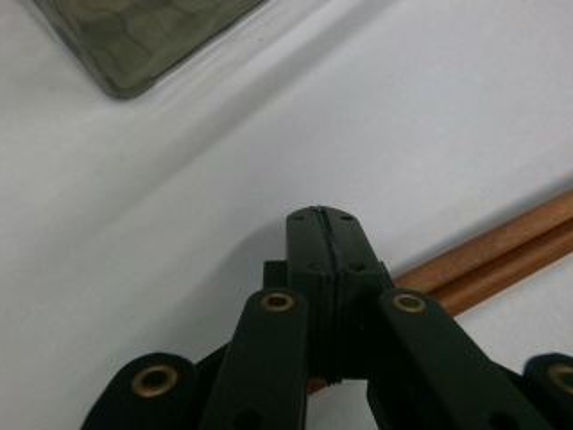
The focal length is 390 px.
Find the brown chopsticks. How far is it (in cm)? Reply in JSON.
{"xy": [532, 233], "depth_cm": 11.5}
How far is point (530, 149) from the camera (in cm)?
12.3
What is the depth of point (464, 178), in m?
0.120
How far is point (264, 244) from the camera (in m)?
0.116
